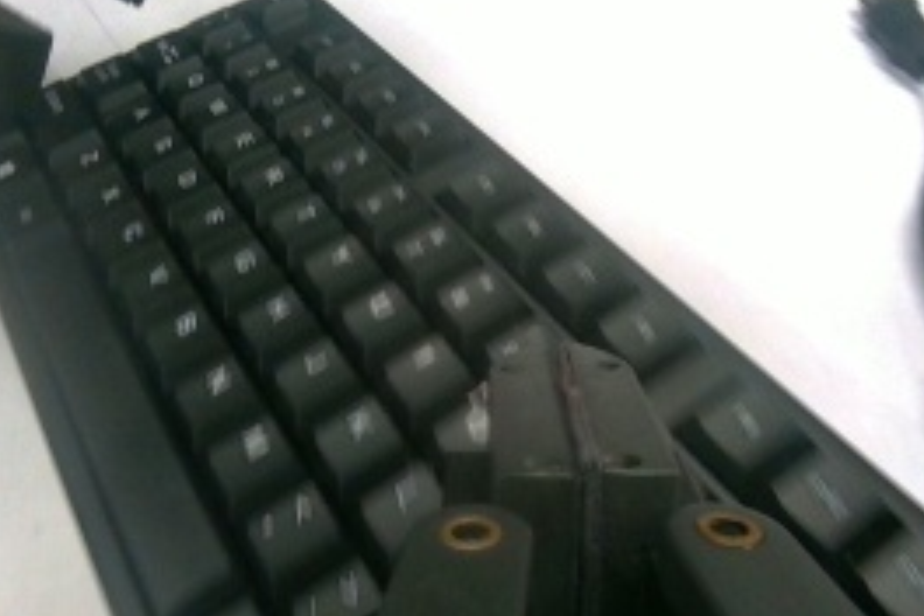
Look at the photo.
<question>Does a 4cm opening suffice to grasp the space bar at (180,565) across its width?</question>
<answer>yes</answer>
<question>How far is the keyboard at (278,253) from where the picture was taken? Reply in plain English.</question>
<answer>Its depth is about 18cm.</answer>
